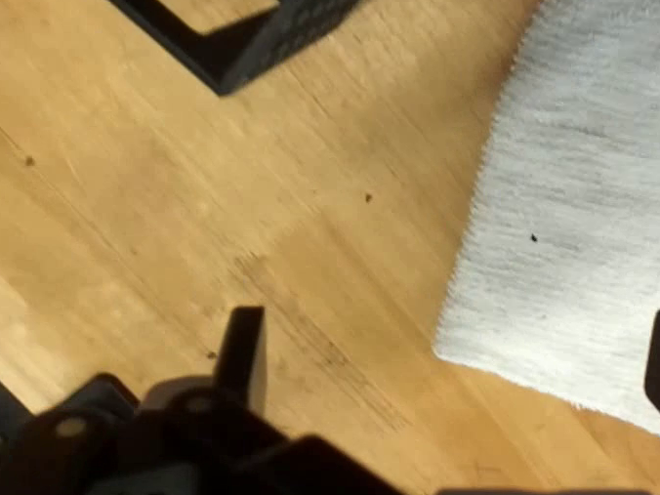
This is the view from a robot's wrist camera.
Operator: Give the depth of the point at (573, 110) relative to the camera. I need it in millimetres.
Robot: 301
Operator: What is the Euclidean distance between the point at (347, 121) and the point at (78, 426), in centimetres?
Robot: 25.9
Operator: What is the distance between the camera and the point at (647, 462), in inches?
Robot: 15.1
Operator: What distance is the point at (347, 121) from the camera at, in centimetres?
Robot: 34.6
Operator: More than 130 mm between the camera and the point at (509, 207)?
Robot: yes
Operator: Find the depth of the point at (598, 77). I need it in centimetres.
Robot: 29.1
